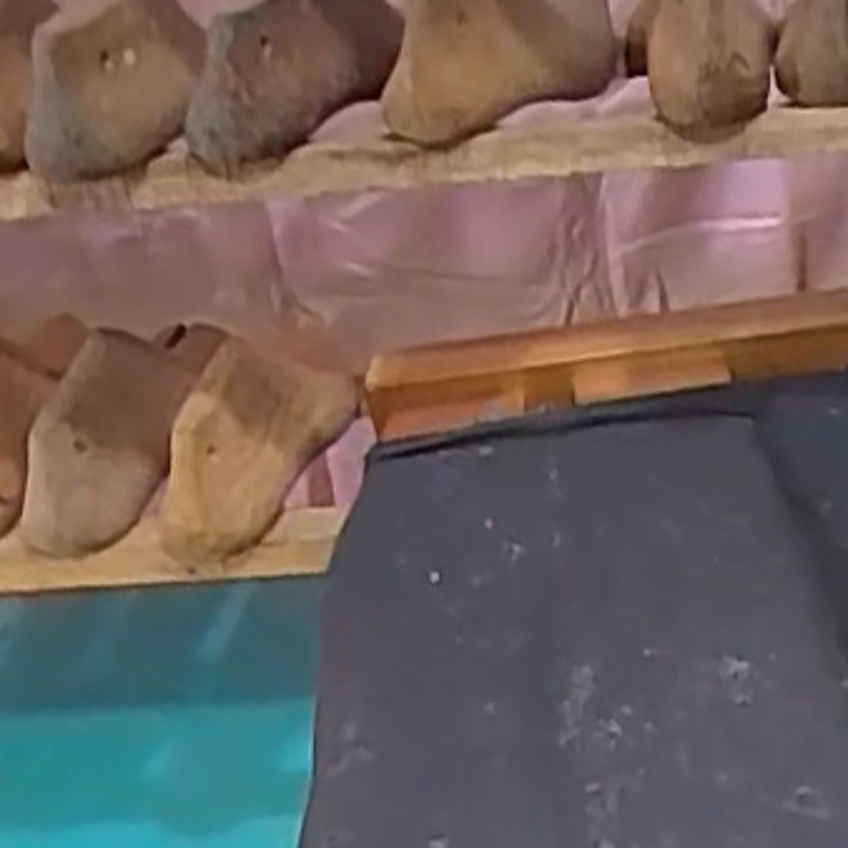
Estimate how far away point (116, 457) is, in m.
0.761
